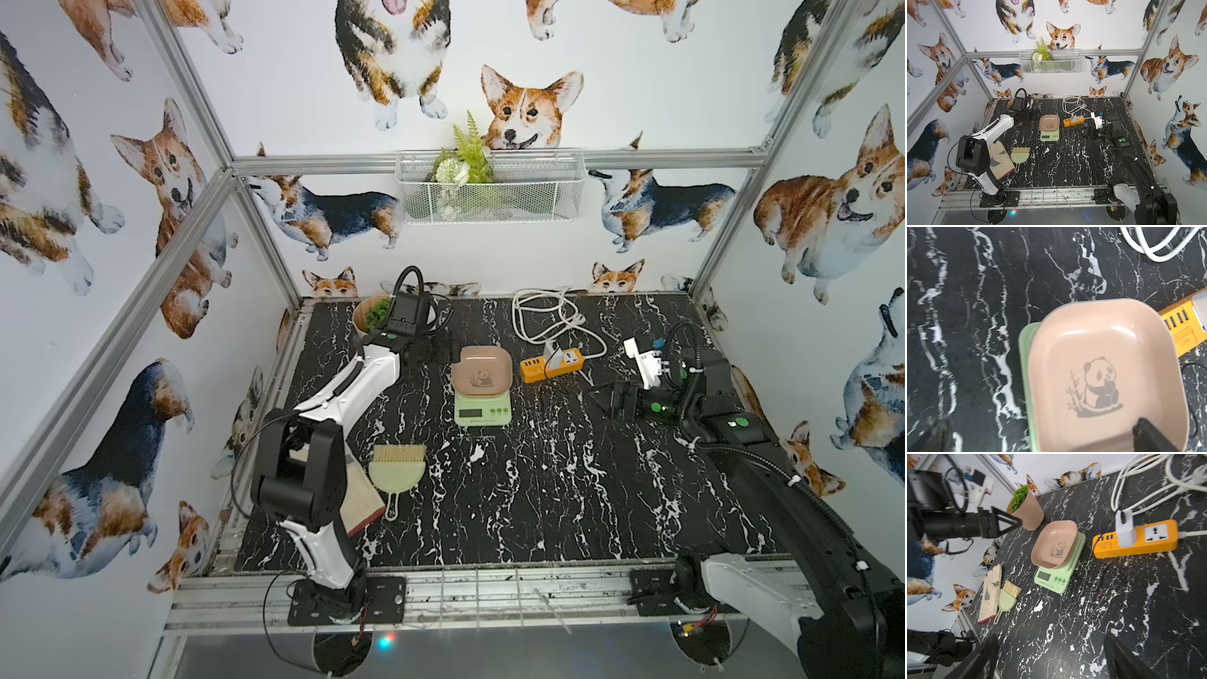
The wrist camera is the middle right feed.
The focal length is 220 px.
farther one between pixel (x=1135, y=437) and pixel (x=1137, y=352) = pixel (x=1137, y=352)
sensor-to-pink-beige panda tray at (x=1105, y=386) distance (centimetres) = 23.5
closer one (pixel (x=1196, y=360), pixel (x=1137, y=303)) = pixel (x=1137, y=303)
pixel (x=1168, y=413) depth estimate (centimetres) = 23.0
dist pixel (x=1095, y=433) to pixel (x=1168, y=413) (centimetres) = 7.1
camera range to pixel (x=959, y=318) (centimetres) = 22.4
pixel (x=1095, y=433) camera depth (centimetres) = 23.0
distance between the pink-beige panda tray at (x=1105, y=386) and pixel (x=959, y=318) (centimetres) = 16.1
